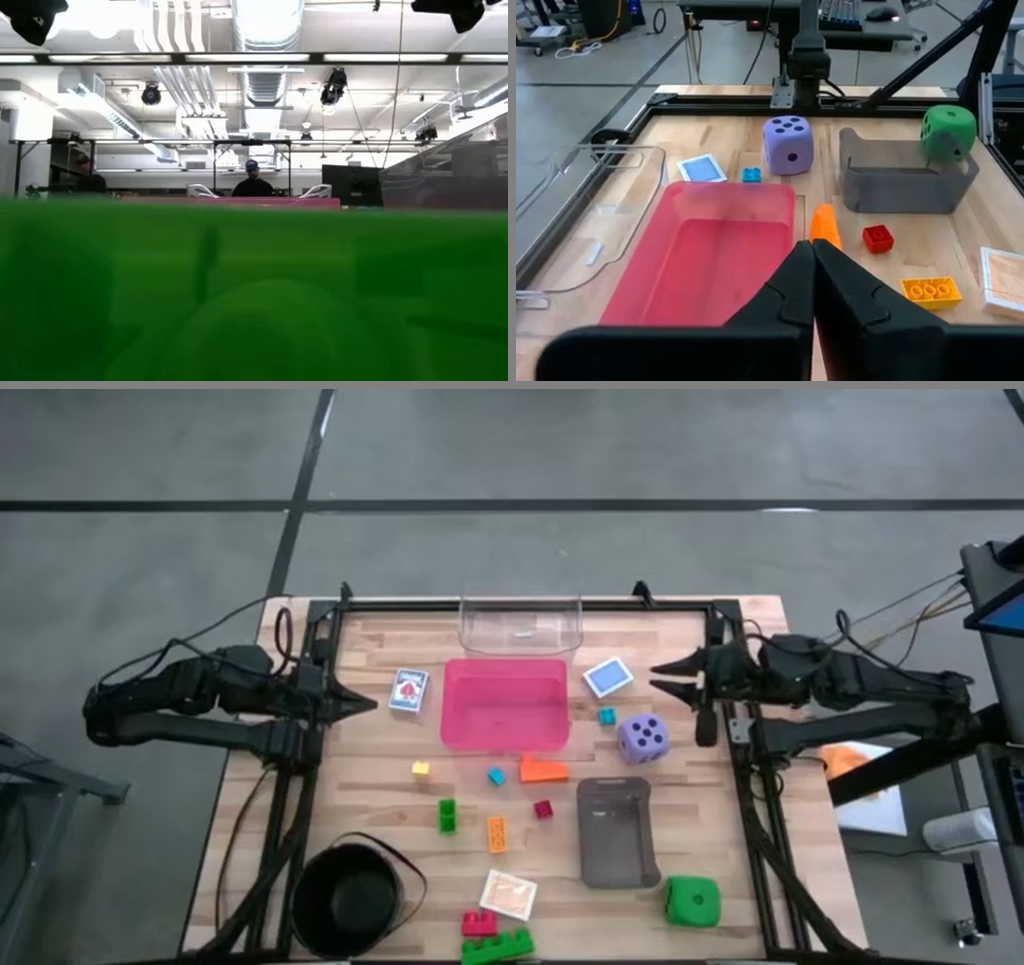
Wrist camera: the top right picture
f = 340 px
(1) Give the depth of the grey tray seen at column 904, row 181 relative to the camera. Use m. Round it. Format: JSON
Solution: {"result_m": 0.49}
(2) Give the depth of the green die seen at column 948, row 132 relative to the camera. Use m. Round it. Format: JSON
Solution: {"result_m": 0.59}
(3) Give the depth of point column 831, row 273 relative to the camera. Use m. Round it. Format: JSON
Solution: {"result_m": 0.08}
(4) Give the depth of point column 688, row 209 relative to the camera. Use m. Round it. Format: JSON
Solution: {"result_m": 0.53}
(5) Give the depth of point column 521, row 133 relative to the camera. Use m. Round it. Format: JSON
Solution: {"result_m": 2.55}
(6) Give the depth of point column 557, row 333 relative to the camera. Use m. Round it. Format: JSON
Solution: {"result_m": 0.40}
